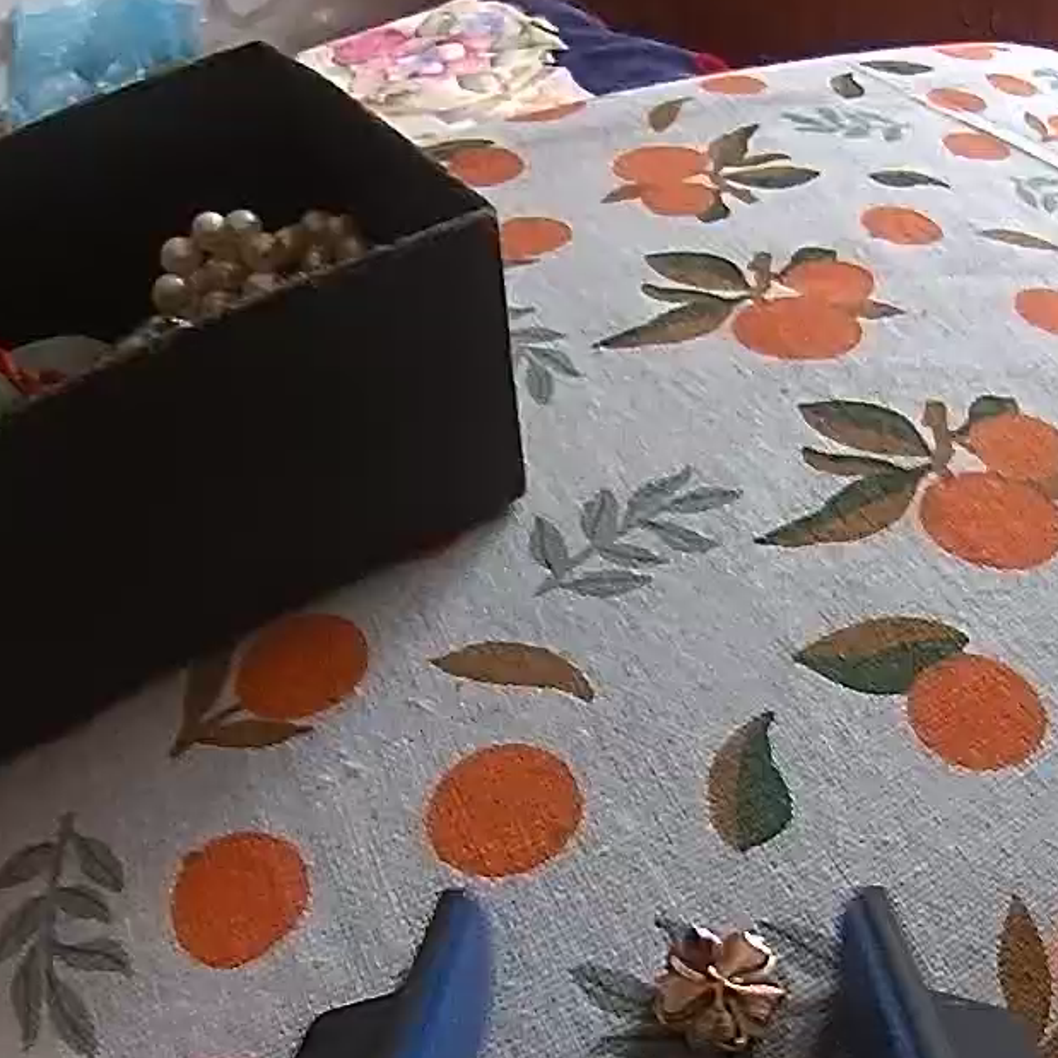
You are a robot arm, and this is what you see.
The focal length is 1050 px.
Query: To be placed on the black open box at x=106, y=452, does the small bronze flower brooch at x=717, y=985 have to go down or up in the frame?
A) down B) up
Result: B
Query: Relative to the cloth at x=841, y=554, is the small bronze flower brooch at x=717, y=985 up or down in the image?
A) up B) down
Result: B
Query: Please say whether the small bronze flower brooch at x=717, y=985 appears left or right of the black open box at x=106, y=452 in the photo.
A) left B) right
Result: B
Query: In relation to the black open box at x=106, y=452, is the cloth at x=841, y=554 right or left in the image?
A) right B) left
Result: A
